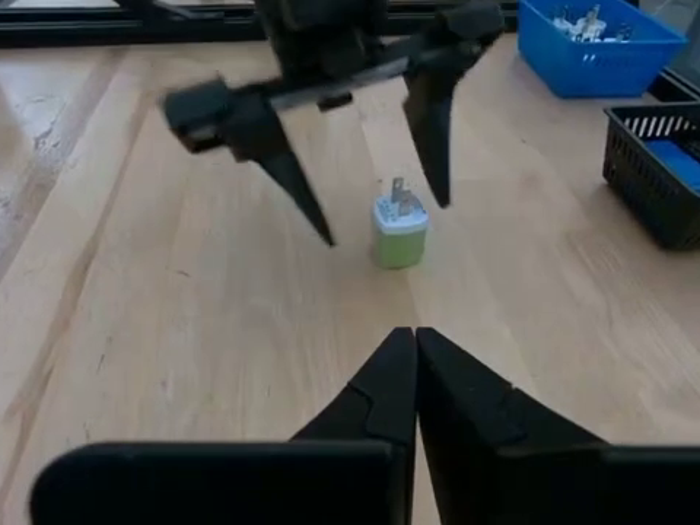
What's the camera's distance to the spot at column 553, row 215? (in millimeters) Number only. 328
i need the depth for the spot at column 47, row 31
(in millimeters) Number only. 533
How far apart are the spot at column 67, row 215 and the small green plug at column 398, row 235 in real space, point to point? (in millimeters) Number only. 228
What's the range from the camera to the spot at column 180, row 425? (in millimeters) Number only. 218
